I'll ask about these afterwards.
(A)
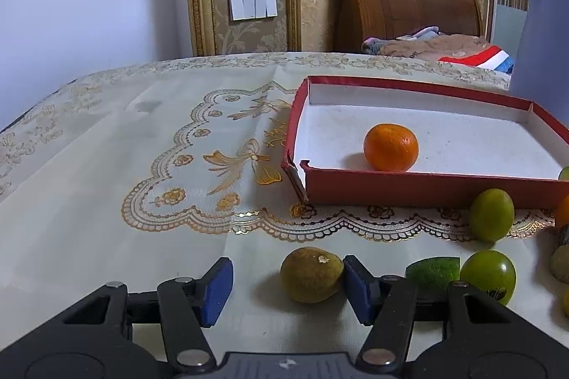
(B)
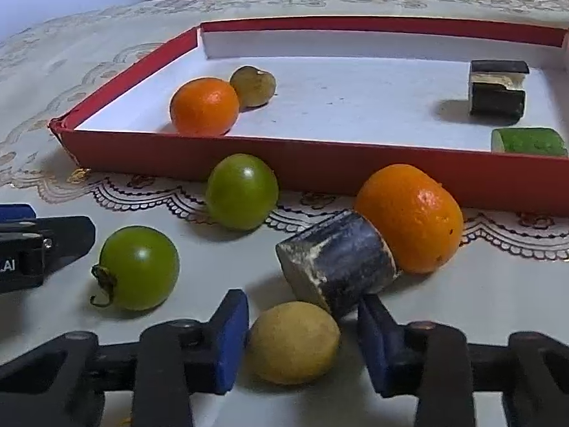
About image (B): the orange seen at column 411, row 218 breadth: 3 cm
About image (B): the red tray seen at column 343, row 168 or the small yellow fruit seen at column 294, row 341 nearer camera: The small yellow fruit
